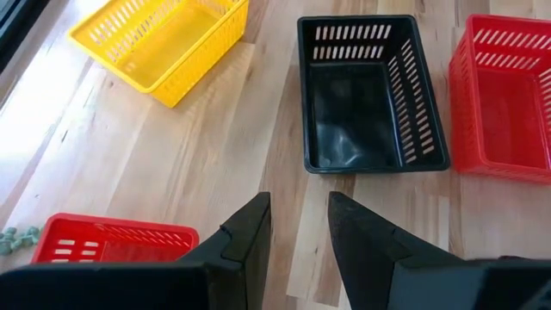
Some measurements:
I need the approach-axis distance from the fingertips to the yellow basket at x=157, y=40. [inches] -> approx. 10.2 in
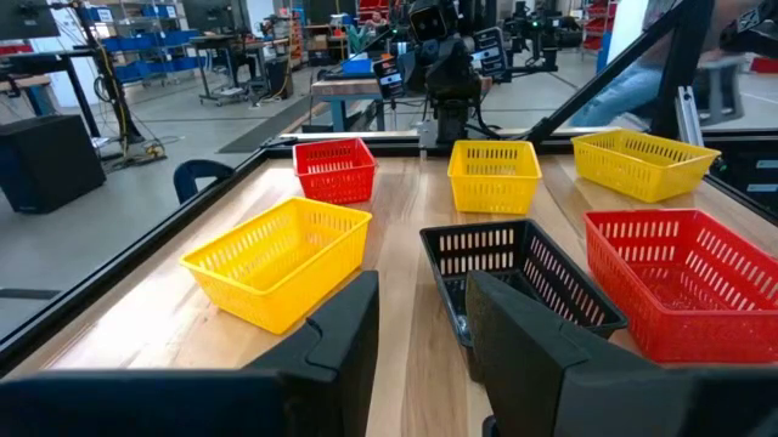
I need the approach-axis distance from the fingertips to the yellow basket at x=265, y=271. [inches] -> approx. 11.1 in
